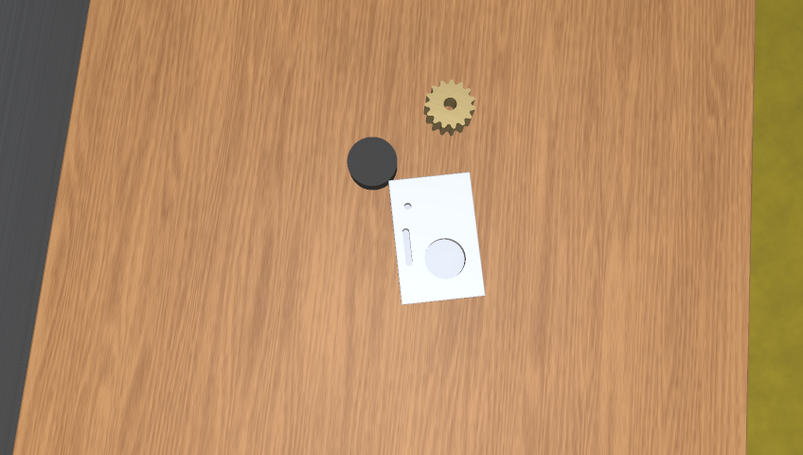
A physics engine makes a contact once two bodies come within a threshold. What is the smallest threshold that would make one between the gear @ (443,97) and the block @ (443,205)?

Around 4 centimetres.

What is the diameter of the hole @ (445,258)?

Around 3 centimetres.

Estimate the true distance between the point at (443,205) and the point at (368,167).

Around 6 centimetres.

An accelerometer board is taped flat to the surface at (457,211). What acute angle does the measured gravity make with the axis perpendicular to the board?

Around 0°.

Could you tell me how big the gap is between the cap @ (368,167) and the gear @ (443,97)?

Around 3 centimetres.

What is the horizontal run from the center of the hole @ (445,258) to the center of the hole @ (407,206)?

Around 4 centimetres.

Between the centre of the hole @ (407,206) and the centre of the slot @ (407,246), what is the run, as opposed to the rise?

Around 3 centimetres.

